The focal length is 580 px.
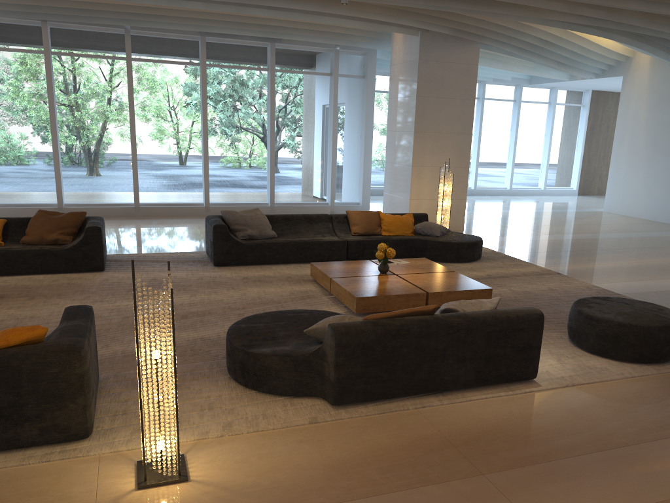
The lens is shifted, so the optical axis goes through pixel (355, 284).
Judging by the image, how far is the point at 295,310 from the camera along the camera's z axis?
16.2ft

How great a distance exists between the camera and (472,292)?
20.6 ft

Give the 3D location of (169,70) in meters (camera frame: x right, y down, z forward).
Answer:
(-3.65, -4.22, 11.42)

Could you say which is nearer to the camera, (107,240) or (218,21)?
(107,240)

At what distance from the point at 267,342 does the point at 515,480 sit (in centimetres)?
195

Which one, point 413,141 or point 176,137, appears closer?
point 413,141

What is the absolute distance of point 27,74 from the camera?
34.8ft

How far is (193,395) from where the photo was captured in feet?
13.1

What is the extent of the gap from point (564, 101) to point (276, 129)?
11.5 metres

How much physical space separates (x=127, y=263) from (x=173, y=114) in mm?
5076

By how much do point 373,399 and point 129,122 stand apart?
936 cm

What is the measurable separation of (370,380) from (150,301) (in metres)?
1.65

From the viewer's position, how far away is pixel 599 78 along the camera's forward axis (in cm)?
1591

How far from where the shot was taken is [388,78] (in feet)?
55.9

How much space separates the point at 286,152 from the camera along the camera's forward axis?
498 inches

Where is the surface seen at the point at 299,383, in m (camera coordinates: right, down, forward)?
(-0.38, 0.68, 3.99)

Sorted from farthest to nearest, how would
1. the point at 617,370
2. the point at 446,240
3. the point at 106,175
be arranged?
1. the point at 106,175
2. the point at 446,240
3. the point at 617,370

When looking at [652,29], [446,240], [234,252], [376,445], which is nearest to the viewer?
[376,445]

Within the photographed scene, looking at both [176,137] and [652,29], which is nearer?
[652,29]

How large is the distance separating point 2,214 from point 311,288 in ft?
24.2

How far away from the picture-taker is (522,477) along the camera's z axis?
10.6 feet

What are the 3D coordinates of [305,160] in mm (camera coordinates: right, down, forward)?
(-1089, -2746, 12837)

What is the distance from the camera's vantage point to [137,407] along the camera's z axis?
3.82m
